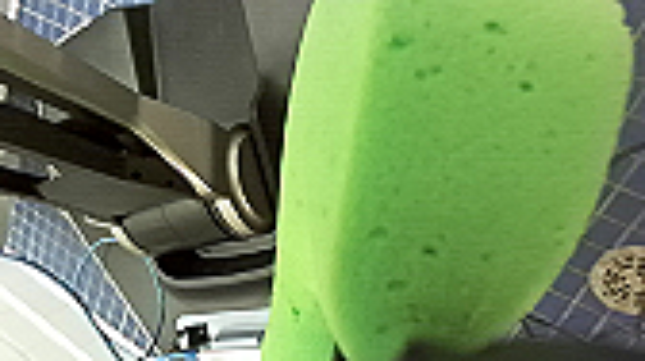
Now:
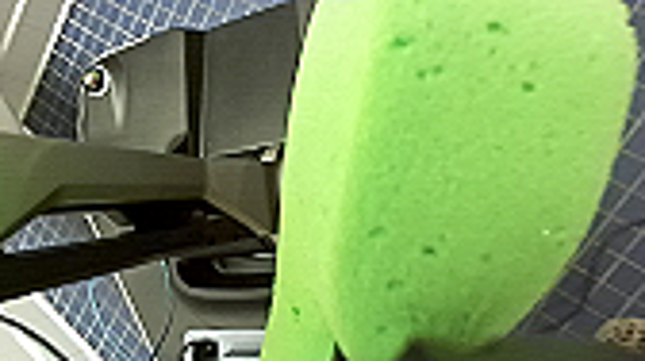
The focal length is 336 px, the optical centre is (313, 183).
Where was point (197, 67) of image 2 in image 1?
[145, 47]
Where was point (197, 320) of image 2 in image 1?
[186, 308]
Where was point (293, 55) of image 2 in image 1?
[242, 20]
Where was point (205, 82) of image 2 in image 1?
[157, 63]
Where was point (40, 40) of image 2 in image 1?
out of view
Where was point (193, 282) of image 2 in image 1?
[175, 273]
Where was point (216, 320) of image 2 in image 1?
[204, 306]
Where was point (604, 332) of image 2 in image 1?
[603, 265]
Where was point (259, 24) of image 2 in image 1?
out of view
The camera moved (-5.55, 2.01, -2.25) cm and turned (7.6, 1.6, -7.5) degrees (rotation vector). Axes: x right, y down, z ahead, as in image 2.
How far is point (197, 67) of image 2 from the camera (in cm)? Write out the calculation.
Match in image 1: (145, 47)
Lens distortion: small
Corrected for the turn = (145, 47) rotated by (-7.6, -1.6, 7.5) degrees = (157, 75)
Parallax in x = 157 − 197 = -40 px
Pixels from centre = 157 − 313 = -156 px
Depth = (focal length × move right − pixels from centre × move ahead) / parallax = (336 × (-5.55) − (-156) × (-2.25)) / (-40) = (-1864.8 − 351) / (-40) = -2215.8 / (-40) = 55.4 cm
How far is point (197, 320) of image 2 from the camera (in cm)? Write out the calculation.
Match in image 1: (186, 308)
Lens distortion: small
Corrected for the turn = (186, 308) rotated by (-7.6, -1.6, 7.5) degrees = (148, 343)
Parallax in x = 148 − 197 = -49 px
Pixels from centre = 148 − 313 = -165 px
Depth = (focal length × move right − pixels from centre × move ahead) / parallax = (336 × (-5.55) − (-165) × (-2.25)) / (-49) = (-1864.8 − 371.25) / (-49) = -2236.05 / (-49) = 45.6 cm
